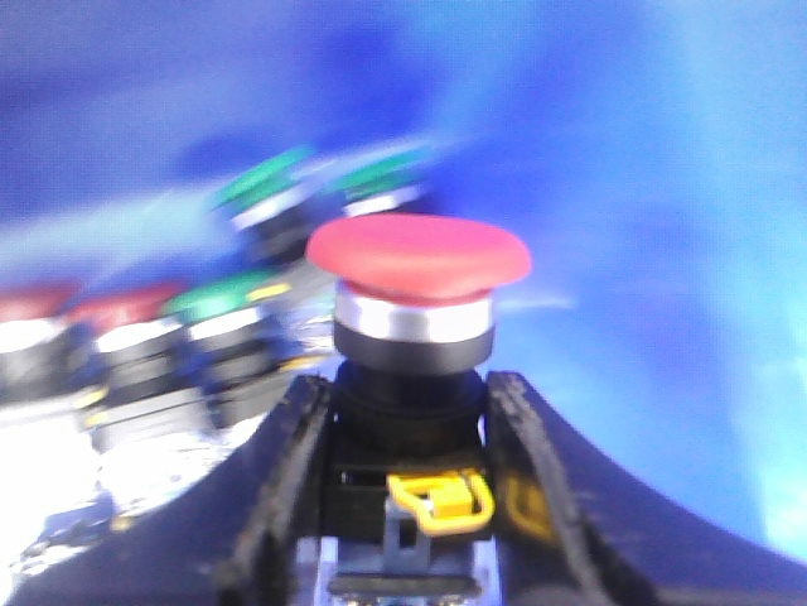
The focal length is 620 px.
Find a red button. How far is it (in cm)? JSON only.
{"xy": [399, 255], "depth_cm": 9.2}
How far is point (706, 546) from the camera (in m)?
0.061
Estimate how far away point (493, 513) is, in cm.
9.8
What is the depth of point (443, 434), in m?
0.099
